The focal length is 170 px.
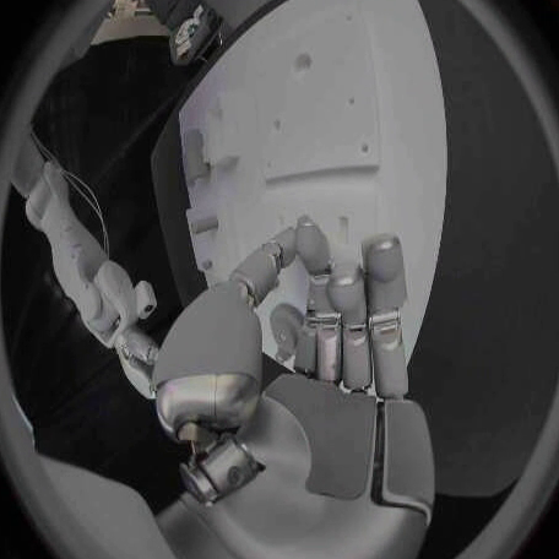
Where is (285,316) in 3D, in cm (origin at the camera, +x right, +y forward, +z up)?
(0.6, 20.1, -3.6)

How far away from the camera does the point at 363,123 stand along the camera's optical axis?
9.1 cm

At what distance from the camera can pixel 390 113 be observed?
80mm

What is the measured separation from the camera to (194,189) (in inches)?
10.54

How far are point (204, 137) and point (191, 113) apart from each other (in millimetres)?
70

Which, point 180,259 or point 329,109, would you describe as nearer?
point 329,109

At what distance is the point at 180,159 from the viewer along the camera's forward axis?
0.937 feet

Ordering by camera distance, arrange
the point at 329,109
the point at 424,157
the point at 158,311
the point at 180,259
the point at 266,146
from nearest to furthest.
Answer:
the point at 424,157 → the point at 329,109 → the point at 266,146 → the point at 180,259 → the point at 158,311

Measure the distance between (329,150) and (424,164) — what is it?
0.073 metres

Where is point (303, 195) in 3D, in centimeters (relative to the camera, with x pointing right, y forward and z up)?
(2.1, 14.0, 6.0)

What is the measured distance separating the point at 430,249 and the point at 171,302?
1.658 metres

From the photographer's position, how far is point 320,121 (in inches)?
4.29

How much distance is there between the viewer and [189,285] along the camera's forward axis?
1.576 feet

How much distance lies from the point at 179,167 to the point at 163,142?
138 millimetres

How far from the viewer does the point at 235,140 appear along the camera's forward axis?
0.170 metres

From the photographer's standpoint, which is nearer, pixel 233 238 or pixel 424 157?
pixel 424 157

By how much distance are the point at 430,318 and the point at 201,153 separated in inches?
12.25

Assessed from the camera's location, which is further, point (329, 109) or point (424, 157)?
point (329, 109)

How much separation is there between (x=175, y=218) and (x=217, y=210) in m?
0.267

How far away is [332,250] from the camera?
0.140 metres

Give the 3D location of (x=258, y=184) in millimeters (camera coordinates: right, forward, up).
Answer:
(-25, 176, 85)

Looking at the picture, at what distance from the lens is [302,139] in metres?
0.124

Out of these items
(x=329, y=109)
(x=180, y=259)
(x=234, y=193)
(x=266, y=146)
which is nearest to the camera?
(x=329, y=109)
